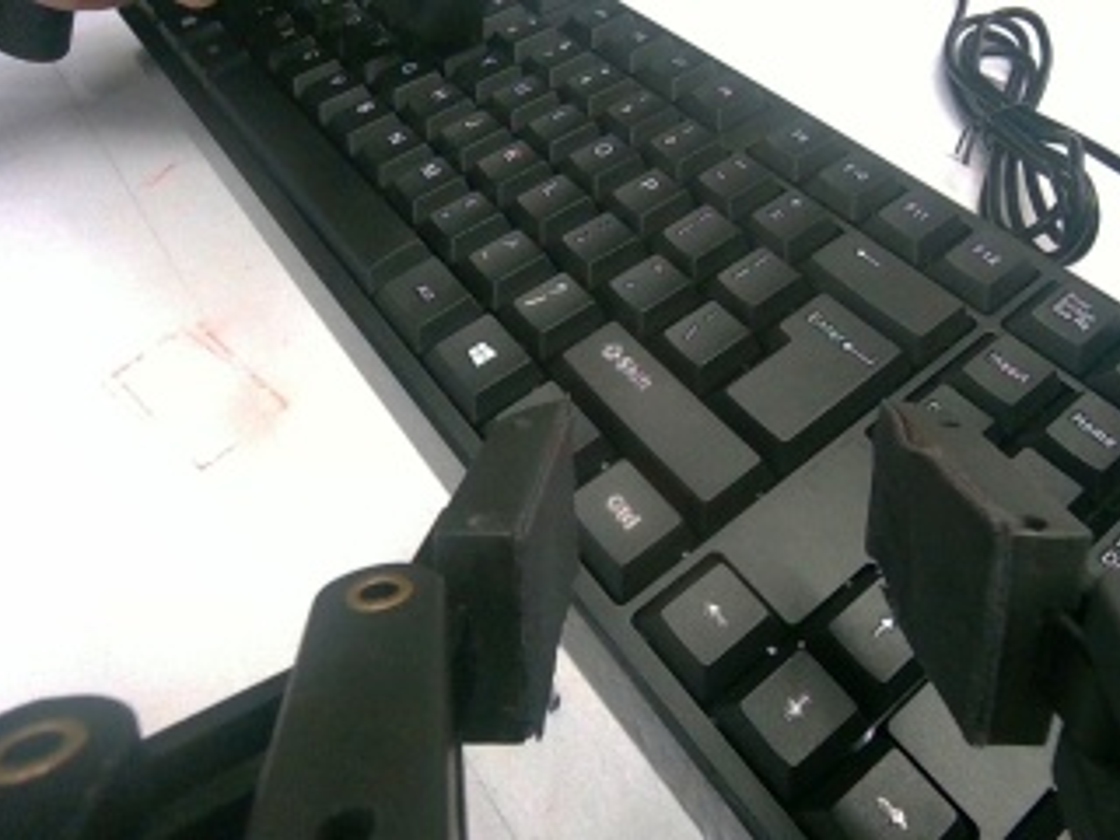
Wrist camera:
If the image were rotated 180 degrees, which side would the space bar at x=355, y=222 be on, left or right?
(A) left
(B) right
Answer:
B
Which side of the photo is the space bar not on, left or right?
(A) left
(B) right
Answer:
B
